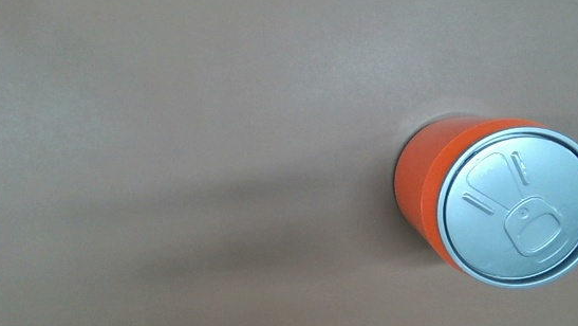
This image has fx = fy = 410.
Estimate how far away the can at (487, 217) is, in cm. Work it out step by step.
Actual size ≈ 16.5 cm
Opposite edges: (461, 270), (536, 122)
Apparent size = sqrt((536 - 461)^2 + (270 - 122)^2) = 166 px
Depth = focal length * actual size / apparent size = 410 * 16.5 / 166 = 40.8 cm
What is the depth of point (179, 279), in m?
0.643
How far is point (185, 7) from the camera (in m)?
0.566
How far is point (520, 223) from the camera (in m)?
0.412
